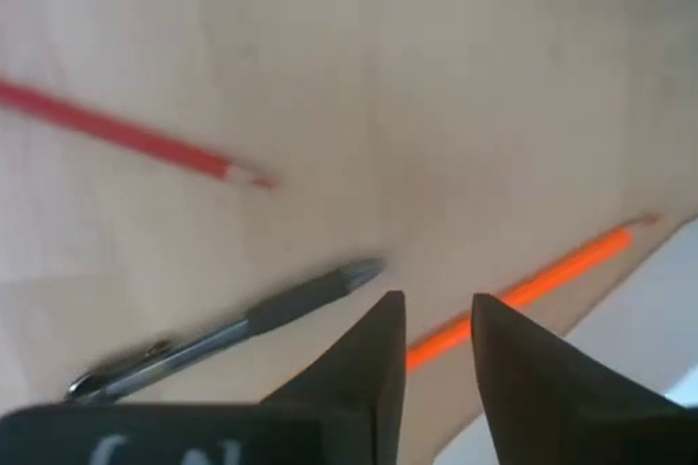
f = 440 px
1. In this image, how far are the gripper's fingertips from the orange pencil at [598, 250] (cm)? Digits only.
9.3
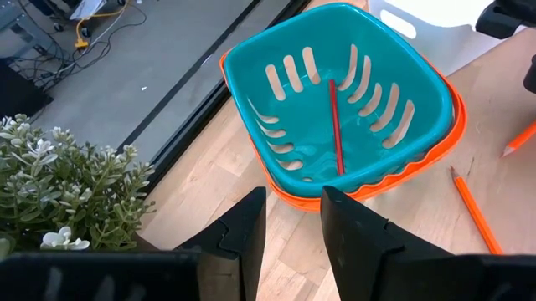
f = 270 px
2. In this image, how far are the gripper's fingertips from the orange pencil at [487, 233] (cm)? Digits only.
22.5
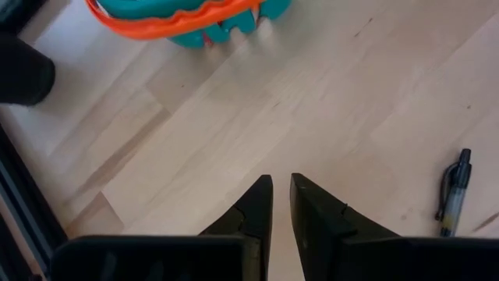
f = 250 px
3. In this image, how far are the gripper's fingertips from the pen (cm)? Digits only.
15.0
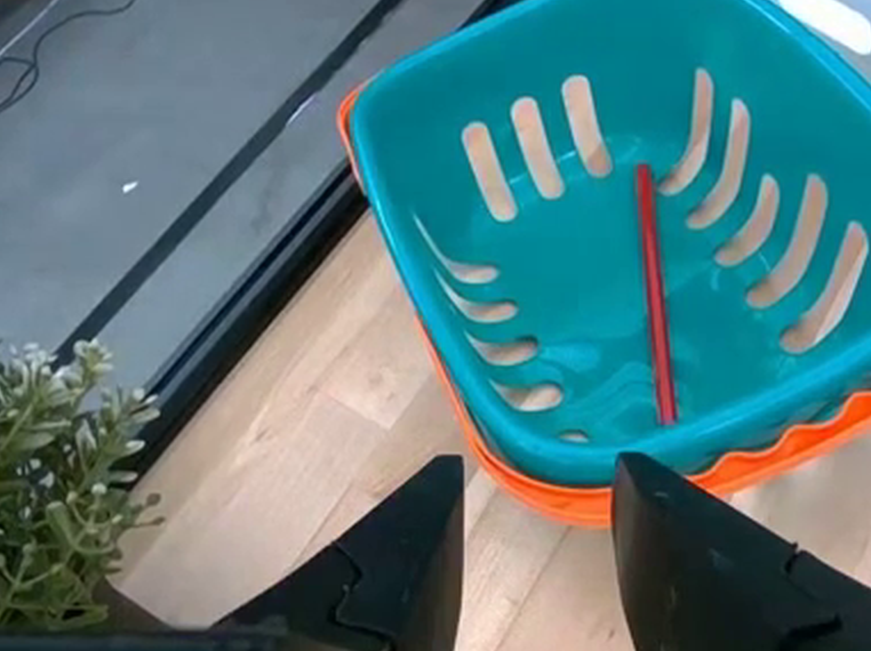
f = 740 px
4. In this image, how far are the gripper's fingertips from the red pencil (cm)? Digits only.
29.5
